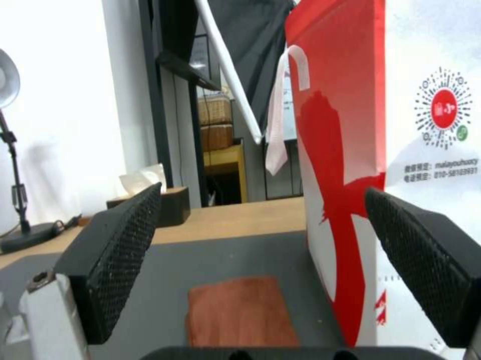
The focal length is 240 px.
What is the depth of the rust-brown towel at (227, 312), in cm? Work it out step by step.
Physical span: about 12.1 cm
Opposite edges: (189, 312), (287, 312)
Span in pixels = 287 - 189 = 98 px
Distance from the camera = focal length * physical span / span in pixels = 240 * 12.1 / 98 = 29.6 cm
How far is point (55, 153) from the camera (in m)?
0.919
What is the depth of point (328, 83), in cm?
22.9
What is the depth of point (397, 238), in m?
0.101
